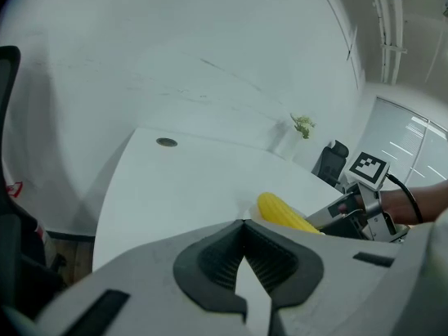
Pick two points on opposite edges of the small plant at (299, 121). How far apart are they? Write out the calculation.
Actual span ≈ 17.0 cm
Edge pixels: (291, 113), (310, 132)
Span in pixels = √((310 - 291)² + (132 - 113)²) = 27 px
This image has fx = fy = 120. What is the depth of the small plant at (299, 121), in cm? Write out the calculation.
Distance from the camera = focal length · actual span / span in pixels = 120 · 17.0 / 27 = 75.6 cm
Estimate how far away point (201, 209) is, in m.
0.193
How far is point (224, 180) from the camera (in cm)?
30.6
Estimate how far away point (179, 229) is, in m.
0.145
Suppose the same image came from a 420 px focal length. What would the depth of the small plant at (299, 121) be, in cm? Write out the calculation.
Distance from the camera = focal length · actual span / span in pixels = 420 · 17.0 / 27 = 264.4 cm
